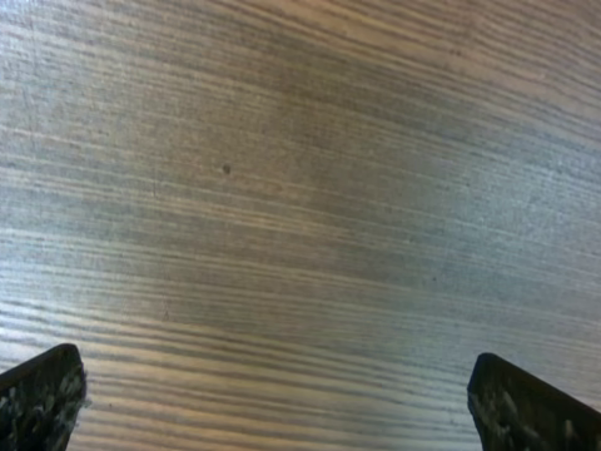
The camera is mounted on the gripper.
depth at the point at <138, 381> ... 0.172 metres
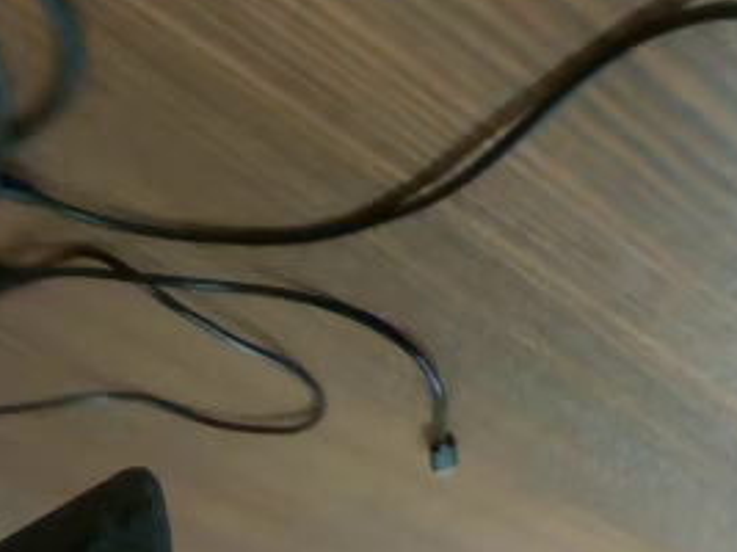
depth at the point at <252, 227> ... 0.274 metres
